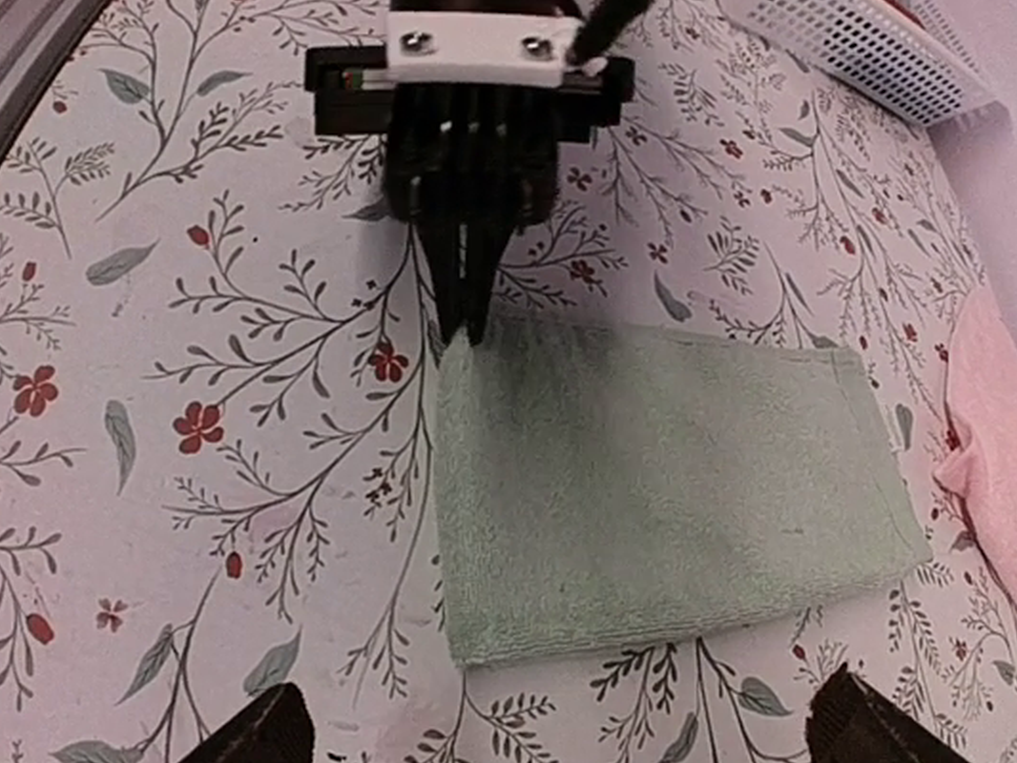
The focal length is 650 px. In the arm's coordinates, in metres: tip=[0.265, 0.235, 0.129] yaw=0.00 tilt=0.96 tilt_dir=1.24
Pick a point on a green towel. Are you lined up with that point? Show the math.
Green towel: pixel (647, 483)
Where the gripper would land if lowered vertically: (407, 697)
Offset right in the picture ≈ 0.092 m
Offset up in the picture ≈ 0.083 m
Picture right, in the arm's axes = (cos(yaw), sin(yaw)) = (cos(0.00), sin(0.00)) = (1.000, 0.000)
Picture up, in the arm's axes = (-sin(yaw), cos(yaw)) = (0.000, 1.000)
Move = offset right × picture right + offset up × picture up = 0.092 × (1.000, 0.000) + 0.083 × (0.000, 1.000) = (0.092, 0.083) m
Goal = tip + move = (0.265, 0.235) + (0.092, 0.083) = (0.357, 0.318) m
Length of the move = √(0.092² + 0.083²) = 0.124 m
Lined up (within 0.02 m)? 0.124 ≥ 0.02, so no
